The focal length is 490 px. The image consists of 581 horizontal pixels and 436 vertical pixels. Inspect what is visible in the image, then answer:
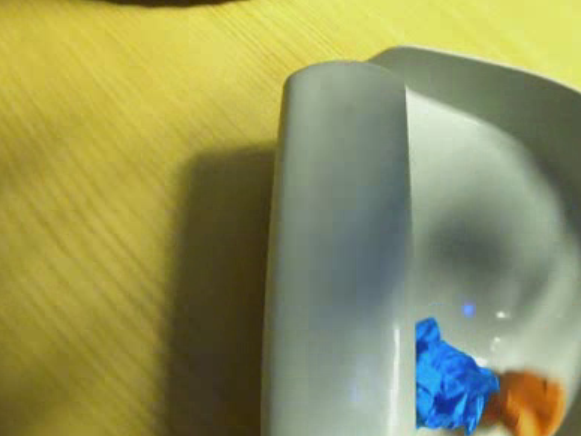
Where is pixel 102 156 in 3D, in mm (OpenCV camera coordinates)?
(-64, -24, 154)

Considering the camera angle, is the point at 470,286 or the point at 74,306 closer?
the point at 74,306

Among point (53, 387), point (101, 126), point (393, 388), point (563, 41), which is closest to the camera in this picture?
point (393, 388)

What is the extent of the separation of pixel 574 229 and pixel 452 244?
0.055 meters

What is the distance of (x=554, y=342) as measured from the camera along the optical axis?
0.159 m

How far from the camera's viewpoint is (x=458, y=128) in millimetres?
178

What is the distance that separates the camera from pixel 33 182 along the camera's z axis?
0.145 metres

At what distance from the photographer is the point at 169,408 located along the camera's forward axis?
5.35 inches

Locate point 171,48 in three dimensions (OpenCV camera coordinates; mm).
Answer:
(-47, -76, 174)

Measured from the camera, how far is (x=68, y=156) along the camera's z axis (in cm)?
15.1

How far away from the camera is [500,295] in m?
0.164

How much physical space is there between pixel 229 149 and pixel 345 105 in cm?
6.1

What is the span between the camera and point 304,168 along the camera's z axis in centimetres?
11.1

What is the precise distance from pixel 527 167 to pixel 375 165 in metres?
0.098

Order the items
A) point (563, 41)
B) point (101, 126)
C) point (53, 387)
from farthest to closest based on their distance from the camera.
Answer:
1. point (563, 41)
2. point (101, 126)
3. point (53, 387)

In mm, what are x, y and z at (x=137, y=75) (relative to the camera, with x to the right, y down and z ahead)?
(-58, -61, 167)

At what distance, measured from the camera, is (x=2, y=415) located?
0.120 metres

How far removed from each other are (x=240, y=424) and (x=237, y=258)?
6.2cm

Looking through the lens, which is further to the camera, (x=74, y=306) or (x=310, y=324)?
(x=74, y=306)

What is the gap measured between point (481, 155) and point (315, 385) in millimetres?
128

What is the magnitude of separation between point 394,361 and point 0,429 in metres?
0.125

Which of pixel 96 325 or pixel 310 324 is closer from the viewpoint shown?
pixel 310 324

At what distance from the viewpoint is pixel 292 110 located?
0.120 meters
